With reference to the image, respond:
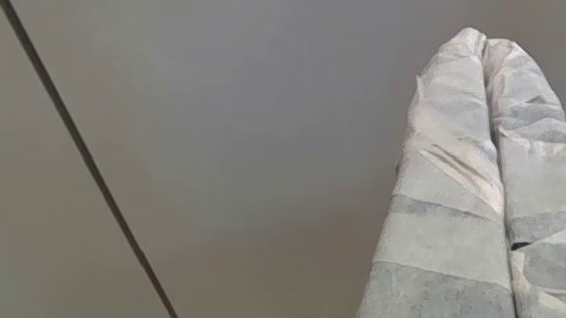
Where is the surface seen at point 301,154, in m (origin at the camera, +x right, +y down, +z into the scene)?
(0.014, -0.003, 0.471)

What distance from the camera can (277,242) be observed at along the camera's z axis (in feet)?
1.758

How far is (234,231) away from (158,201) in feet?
0.225

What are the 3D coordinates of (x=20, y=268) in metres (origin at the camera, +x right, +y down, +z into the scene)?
(-0.166, 0.069, 0.481)

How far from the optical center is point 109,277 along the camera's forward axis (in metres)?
0.514

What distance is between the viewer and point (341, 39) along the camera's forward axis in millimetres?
407

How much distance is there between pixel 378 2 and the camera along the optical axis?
15.45 inches

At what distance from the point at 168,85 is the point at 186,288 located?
0.203 metres

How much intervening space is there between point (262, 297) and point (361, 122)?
0.201 m

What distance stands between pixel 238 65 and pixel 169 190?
0.109 metres

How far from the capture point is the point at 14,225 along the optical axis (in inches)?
17.79

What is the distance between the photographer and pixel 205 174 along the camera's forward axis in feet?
1.517

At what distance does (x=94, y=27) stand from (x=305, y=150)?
16.7 centimetres

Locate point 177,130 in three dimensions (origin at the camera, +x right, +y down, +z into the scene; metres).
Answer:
(-0.063, -0.018, 0.429)

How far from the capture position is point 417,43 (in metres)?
0.424

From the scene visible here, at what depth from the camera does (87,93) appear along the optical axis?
39.4cm

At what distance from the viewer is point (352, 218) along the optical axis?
540 mm
